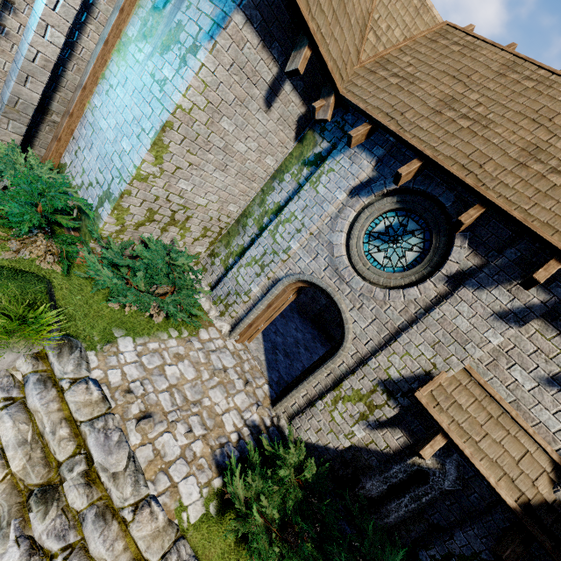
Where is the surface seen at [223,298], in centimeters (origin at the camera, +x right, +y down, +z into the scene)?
(-151, 48, 749)

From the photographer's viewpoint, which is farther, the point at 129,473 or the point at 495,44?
the point at 495,44

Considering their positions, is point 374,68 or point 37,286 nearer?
point 37,286

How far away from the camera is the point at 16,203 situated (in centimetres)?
470

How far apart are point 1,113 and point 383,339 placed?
8.69 m

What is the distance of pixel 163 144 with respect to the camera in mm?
5113

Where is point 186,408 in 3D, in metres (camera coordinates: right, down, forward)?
(-1.77, 2.41, 5.27)

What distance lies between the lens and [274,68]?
17.3ft

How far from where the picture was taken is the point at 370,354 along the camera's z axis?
5.62 m

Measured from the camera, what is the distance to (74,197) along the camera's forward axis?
537 cm

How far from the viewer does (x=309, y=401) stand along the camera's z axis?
20.3ft

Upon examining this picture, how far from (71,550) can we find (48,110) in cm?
798

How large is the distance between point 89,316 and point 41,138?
14.7 ft

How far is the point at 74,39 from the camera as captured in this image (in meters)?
5.60

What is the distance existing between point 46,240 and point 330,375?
6.18m

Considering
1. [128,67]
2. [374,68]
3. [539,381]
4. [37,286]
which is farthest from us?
[374,68]

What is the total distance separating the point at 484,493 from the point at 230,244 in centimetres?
728

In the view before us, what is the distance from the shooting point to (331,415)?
5801 millimetres

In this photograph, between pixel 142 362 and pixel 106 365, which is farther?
pixel 142 362

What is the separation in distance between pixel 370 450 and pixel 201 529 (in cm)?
330

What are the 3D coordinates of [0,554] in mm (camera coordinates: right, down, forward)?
(-3200, 3130, 3205)

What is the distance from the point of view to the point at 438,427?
15.9 feet

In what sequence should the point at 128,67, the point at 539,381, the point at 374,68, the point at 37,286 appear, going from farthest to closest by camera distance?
the point at 374,68 → the point at 128,67 → the point at 37,286 → the point at 539,381
